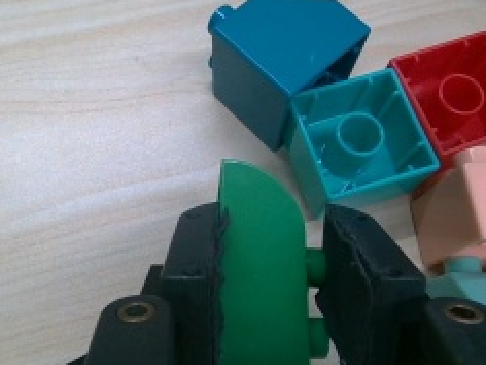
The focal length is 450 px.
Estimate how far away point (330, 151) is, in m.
0.123
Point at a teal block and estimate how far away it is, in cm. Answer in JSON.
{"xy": [363, 157], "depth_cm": 11.6}
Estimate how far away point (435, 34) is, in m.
0.156
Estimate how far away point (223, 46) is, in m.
0.119
